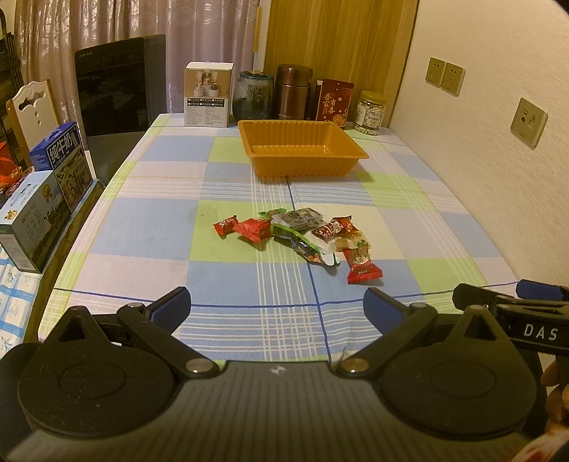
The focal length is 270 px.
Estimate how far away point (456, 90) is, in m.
0.56
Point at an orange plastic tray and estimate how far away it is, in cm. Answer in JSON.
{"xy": [295, 148], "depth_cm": 69.8}
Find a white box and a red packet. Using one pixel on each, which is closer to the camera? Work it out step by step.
White box: at (206, 80), depth ≈ 65.3 cm
Red packet: at (255, 230), depth ≈ 40.2 cm
Comparison: 40.2 < 65.3
Closer: red packet
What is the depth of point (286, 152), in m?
0.67
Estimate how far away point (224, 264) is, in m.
0.38
